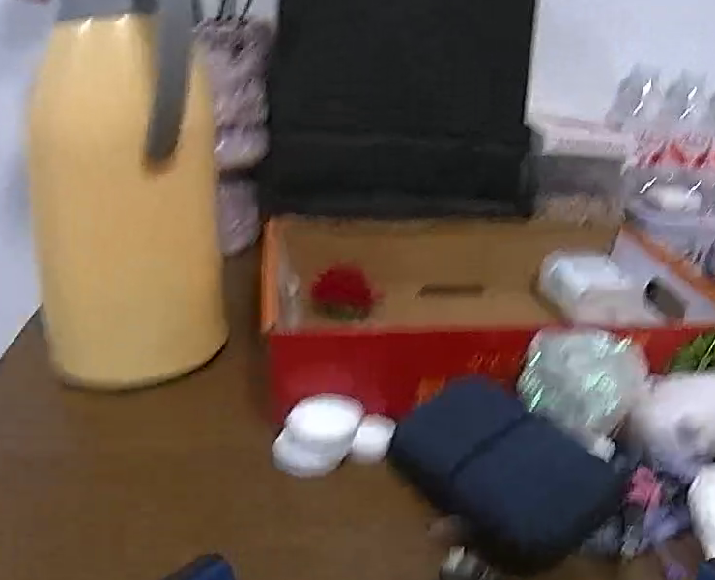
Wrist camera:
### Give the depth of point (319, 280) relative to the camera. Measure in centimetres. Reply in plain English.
Its depth is about 60.9 centimetres.

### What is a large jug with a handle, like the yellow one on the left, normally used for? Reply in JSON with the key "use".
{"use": "holding and pouring drinks or water"}

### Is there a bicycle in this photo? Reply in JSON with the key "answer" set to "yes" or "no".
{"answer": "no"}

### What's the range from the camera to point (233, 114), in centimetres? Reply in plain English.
It's roughly 69.4 centimetres from the lens.

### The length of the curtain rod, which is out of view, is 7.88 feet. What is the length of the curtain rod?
The curtain rod is 7.88 feet long.

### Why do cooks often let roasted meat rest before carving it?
Resting helps the meat keep more of its juices when it is cut.

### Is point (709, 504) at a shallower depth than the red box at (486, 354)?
Yes

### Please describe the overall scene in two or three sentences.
A brown tabletop is crowded with household items, including a yellow jug with a grey handle, an open red box and a dark zip-up style case. Small white round objects and a mix of colourful odds and ends sit near the box, with clear plastic bottles behind on the right. The picture is rather blurry.

